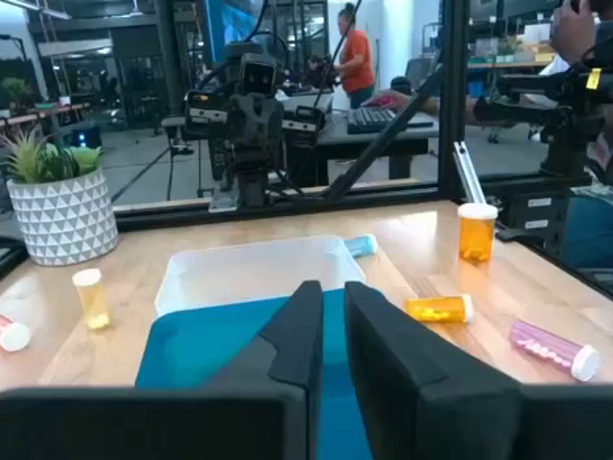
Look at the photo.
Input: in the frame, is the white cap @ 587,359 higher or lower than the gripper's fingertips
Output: The white cap @ 587,359 is lower in the frame.
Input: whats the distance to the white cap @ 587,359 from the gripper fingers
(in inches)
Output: The fingertips are 12.2 in from the white cap @ 587,359.
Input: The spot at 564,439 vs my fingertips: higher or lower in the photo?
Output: The spot at 564,439 is lower in the photo.
